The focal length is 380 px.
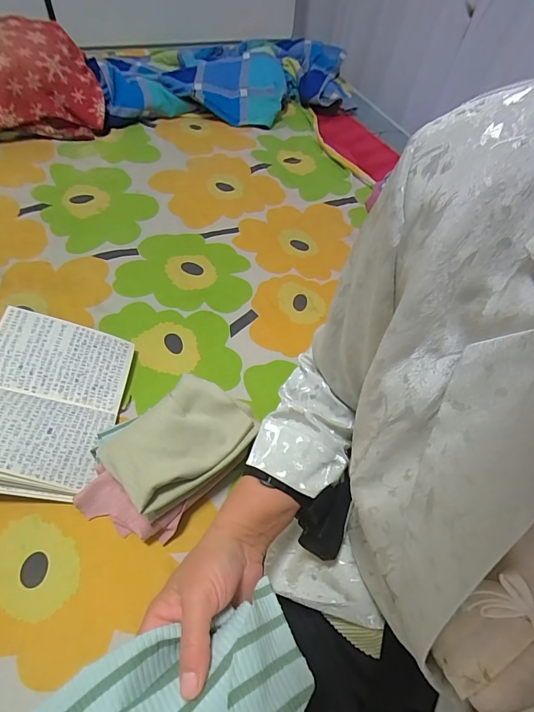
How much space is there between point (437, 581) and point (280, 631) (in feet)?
0.459

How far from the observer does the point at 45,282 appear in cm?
77.6

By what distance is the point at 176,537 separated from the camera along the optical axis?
516 mm

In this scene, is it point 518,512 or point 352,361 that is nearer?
point 518,512

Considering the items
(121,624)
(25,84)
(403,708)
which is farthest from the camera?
(25,84)

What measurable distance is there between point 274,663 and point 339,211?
3.269 ft

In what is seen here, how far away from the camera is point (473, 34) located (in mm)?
1231

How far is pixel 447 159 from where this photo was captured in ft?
0.593

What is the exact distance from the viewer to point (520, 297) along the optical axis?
0.166m

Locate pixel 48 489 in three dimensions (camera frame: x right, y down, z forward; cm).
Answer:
(-30.5, 18.7, 50.7)

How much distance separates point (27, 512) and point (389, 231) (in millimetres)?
579

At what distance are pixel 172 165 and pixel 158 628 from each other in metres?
1.158

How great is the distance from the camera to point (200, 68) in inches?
51.50

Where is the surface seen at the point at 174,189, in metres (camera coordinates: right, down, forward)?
(-0.245, -0.435, 1.006)

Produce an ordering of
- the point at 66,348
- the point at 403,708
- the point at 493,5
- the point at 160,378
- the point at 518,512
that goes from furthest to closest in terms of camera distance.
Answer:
the point at 493,5, the point at 160,378, the point at 66,348, the point at 403,708, the point at 518,512

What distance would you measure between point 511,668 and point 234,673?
162mm

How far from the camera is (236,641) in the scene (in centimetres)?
24.7

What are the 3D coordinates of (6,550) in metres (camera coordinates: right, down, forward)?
(-0.348, 0.261, 0.478)

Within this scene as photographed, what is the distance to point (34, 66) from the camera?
1.052m

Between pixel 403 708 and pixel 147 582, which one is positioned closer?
pixel 403 708

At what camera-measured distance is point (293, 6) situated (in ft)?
5.190

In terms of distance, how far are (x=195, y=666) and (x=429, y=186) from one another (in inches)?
12.25

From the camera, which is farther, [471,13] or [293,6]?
[293,6]
